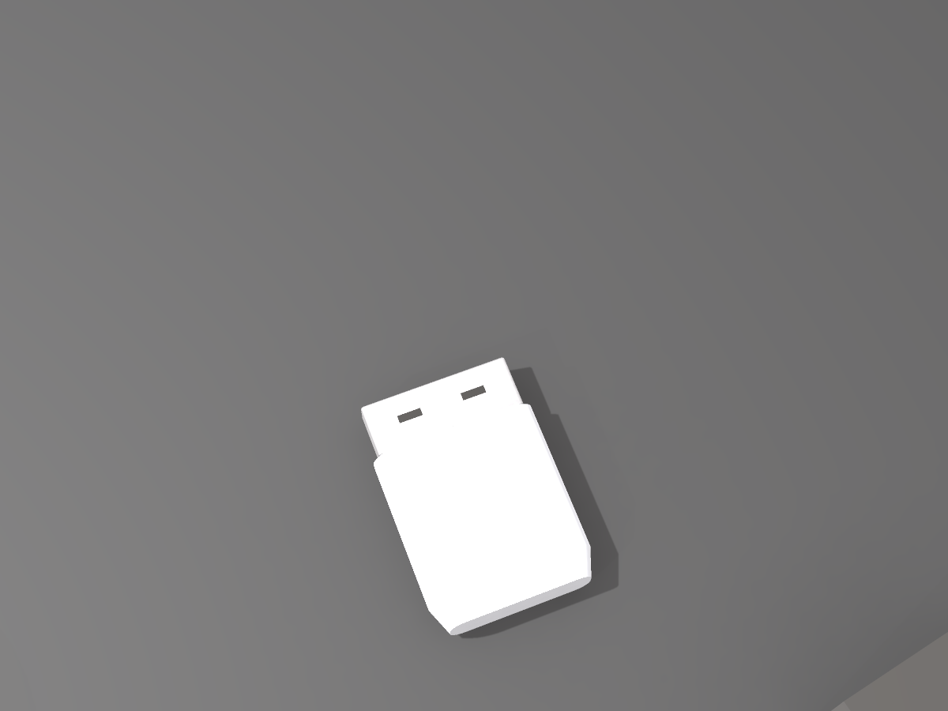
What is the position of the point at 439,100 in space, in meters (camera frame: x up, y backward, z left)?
(0.059, -0.369, 0.008)

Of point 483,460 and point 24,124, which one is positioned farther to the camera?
point 24,124

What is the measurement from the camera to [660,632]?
323 millimetres

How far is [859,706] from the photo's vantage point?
0.898 ft

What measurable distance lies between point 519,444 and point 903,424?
0.275 ft

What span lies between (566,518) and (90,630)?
99 millimetres

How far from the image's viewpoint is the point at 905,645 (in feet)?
1.06

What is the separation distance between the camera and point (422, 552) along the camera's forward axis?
1.043 feet

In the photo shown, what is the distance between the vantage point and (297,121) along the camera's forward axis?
0.37 meters

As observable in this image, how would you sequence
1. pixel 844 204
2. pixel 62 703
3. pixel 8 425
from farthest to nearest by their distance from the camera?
pixel 844 204, pixel 8 425, pixel 62 703

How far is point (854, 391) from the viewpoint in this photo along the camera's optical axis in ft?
1.12

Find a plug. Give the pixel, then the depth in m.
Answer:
(476, 498), 0.322 m

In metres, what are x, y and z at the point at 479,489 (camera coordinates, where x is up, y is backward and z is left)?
(-0.027, -0.323, -0.001)

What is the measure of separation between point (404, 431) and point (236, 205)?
70 mm

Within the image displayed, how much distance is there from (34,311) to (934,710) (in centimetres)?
20.3

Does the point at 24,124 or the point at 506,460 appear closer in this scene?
the point at 506,460

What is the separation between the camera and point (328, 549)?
12.94 inches

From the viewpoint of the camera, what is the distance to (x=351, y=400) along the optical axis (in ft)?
1.12
